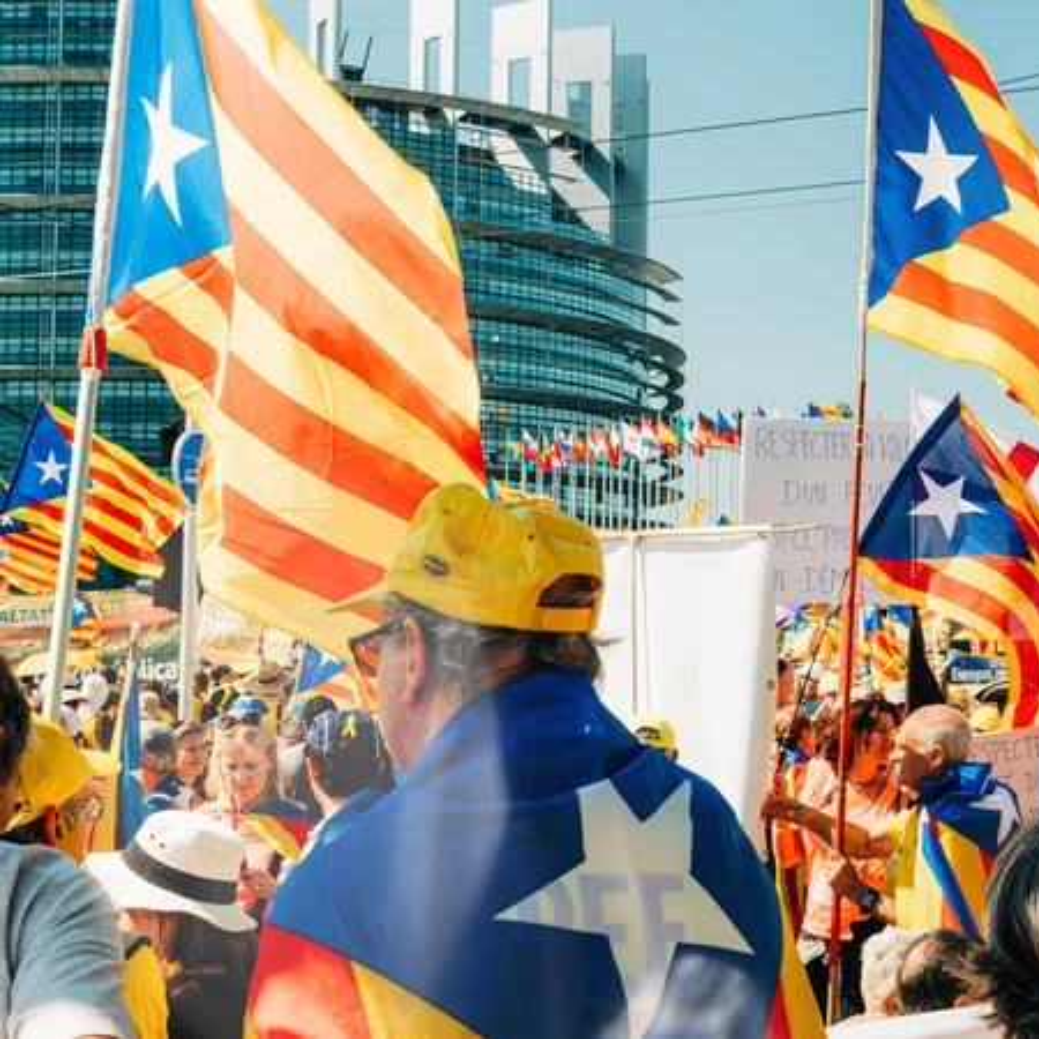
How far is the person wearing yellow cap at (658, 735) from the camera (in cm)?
524.2
